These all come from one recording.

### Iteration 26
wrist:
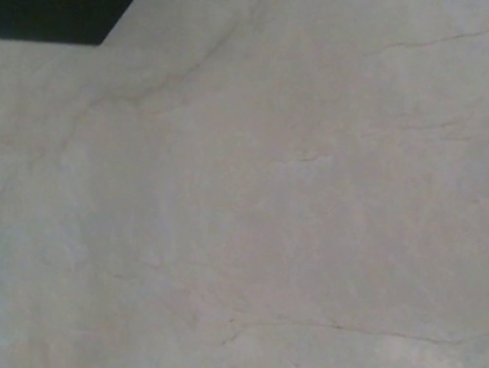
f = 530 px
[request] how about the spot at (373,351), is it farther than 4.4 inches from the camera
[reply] Yes
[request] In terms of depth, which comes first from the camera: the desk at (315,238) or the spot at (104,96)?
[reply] The desk at (315,238)
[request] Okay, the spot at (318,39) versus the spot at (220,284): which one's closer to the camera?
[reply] The spot at (318,39)
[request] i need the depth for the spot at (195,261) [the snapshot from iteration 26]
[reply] 12.4 inches

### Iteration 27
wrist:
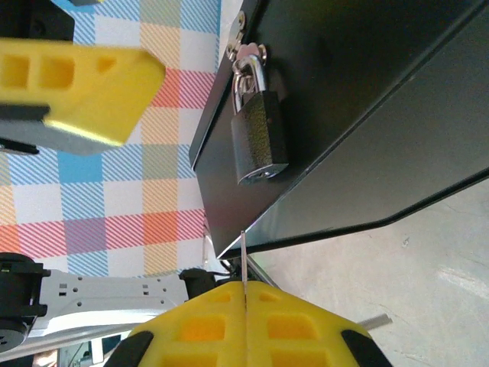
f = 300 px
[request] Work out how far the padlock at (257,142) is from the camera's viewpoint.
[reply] 4.4 inches

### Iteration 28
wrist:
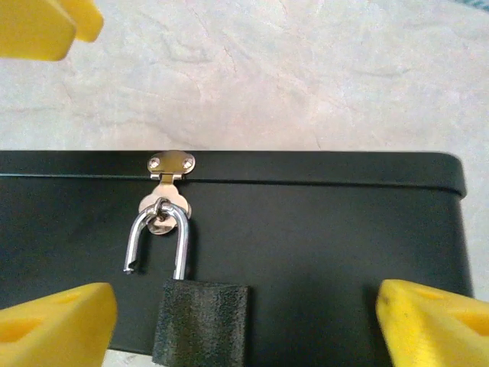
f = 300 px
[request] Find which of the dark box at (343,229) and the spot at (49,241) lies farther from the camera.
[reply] The spot at (49,241)
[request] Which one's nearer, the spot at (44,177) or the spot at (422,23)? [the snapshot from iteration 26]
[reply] The spot at (422,23)

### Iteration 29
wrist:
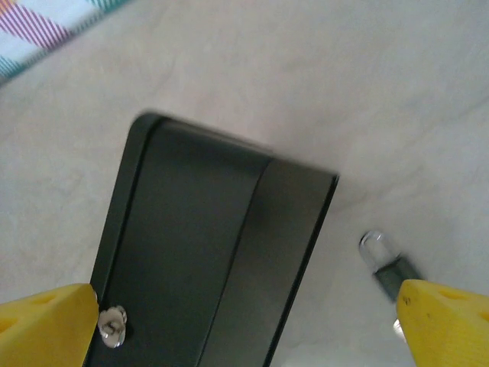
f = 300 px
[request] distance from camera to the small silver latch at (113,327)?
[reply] 6.6 inches
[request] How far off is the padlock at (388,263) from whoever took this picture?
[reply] 10.1 inches
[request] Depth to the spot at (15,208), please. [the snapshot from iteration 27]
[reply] 24.8 inches
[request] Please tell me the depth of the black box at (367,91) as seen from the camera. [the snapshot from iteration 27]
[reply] 3.2 inches
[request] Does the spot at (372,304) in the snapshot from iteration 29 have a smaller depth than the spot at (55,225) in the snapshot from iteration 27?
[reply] Yes
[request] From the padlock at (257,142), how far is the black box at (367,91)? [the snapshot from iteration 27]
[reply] 1.6 inches
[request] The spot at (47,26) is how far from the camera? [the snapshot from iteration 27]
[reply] 5.7 inches
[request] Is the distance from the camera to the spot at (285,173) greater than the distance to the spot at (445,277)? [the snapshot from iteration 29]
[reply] No
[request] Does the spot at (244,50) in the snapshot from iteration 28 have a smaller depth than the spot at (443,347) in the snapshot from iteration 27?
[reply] No
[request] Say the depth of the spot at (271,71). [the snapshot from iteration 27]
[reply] 4.7 inches
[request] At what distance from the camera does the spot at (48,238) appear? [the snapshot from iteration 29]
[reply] 21.0 inches
